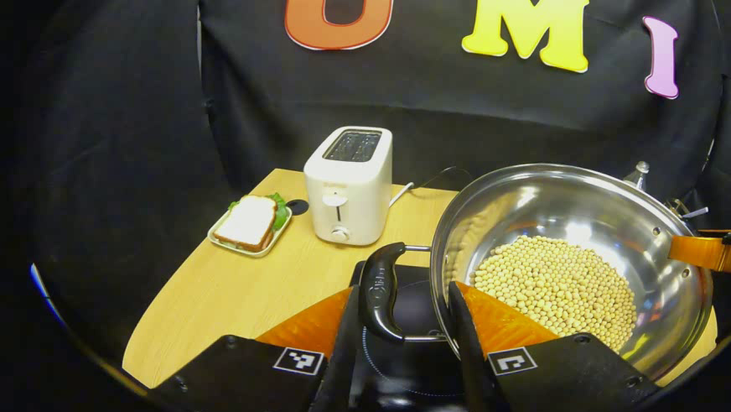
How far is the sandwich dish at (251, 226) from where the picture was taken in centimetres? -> 42.1 cm
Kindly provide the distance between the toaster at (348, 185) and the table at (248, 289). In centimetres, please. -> 23.3 cm
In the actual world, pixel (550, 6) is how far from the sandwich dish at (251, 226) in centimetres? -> 83.3 cm
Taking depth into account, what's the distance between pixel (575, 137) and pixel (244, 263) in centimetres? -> 81.3 cm
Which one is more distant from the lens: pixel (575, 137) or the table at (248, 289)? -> pixel (575, 137)
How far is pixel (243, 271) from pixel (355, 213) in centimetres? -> 21.0 cm
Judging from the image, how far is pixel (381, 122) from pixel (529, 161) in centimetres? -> 40.3 cm
